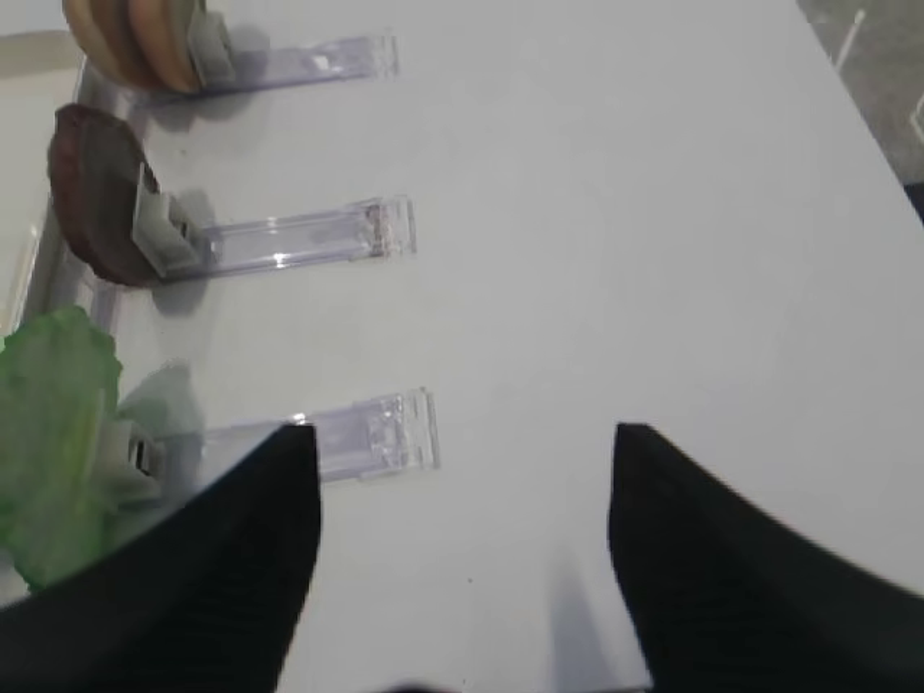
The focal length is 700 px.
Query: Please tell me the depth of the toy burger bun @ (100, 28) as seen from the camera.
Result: around 39 centimetres
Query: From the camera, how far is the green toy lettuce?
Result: around 28 centimetres
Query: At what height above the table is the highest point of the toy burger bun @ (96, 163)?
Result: around 10 centimetres
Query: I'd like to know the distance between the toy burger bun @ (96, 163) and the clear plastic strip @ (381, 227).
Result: around 14 centimetres
